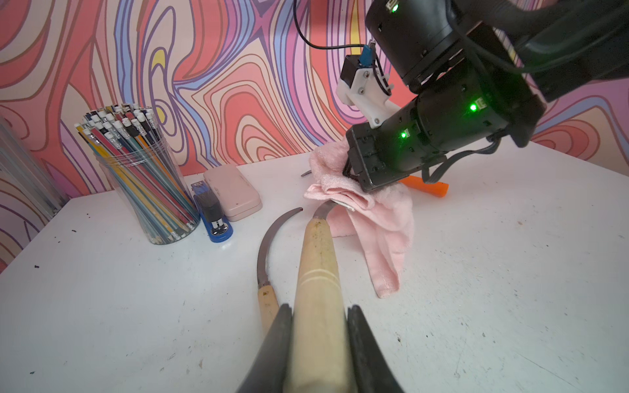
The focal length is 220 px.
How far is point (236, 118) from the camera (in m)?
0.54
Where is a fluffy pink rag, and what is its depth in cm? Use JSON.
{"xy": [381, 220], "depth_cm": 26.8}
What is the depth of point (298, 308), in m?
0.09
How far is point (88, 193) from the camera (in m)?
0.52
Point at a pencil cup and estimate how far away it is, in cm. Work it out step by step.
Location: (142, 174)
Edges: (132, 152), (173, 241)
Size in pixels = √((173 - 132)² + (241 - 152)²) = 98 px
Real size ≈ 14.5 cm
Distance = focal length · real size / size in pixels = 220 · 14.5 / 98 = 32.6 cm
